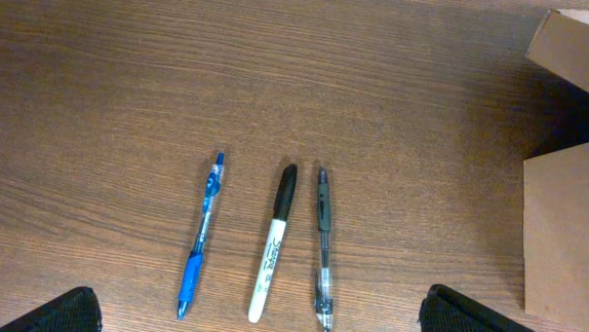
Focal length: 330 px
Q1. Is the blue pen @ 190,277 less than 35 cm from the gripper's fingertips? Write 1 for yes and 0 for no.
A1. 1

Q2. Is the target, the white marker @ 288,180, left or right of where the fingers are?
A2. right

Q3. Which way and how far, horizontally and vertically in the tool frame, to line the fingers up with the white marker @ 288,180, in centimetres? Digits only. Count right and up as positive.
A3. [2.0, -5.0]

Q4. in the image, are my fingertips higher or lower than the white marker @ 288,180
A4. lower

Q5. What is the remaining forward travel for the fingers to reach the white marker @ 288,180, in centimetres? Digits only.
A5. 19.0

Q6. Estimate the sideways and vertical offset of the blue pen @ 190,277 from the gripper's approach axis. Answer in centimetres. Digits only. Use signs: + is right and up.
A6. [-6.2, -11.7]

